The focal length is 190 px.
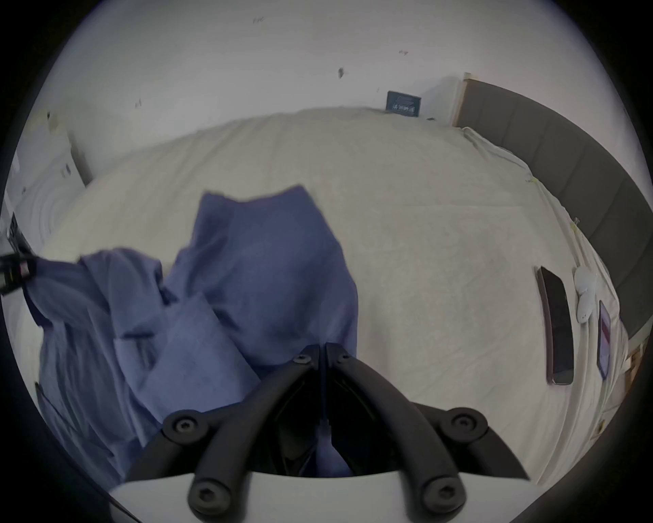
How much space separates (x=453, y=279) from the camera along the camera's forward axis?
152mm

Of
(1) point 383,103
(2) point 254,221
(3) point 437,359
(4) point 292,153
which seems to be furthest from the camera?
(1) point 383,103

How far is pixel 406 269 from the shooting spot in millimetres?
158

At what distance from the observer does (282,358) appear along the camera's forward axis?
4.44 inches

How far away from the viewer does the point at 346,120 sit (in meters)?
0.469

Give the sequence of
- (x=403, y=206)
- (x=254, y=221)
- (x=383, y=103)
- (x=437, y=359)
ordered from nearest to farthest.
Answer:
(x=437, y=359), (x=254, y=221), (x=403, y=206), (x=383, y=103)

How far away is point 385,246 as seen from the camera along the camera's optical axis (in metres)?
0.172

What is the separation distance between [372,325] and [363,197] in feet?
0.481

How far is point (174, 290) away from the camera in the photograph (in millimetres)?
127

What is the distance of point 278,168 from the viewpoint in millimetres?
256

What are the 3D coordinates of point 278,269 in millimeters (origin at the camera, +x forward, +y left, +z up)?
(148, 37, -6)

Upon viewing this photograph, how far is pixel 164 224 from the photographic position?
0.187 metres

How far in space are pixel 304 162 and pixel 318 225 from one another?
0.149m

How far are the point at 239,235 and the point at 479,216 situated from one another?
0.295 meters

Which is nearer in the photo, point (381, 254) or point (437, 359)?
point (437, 359)

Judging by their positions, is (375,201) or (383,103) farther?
(383,103)

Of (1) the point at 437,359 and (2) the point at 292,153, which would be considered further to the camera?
(2) the point at 292,153

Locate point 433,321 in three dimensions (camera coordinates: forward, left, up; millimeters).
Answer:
(131, -82, -46)

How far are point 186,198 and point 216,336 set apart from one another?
21.8 centimetres

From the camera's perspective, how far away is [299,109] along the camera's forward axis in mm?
669

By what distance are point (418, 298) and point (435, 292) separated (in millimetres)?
19

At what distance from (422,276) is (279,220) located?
139 mm

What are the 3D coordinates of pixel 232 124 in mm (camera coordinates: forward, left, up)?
(528, 338, 494)
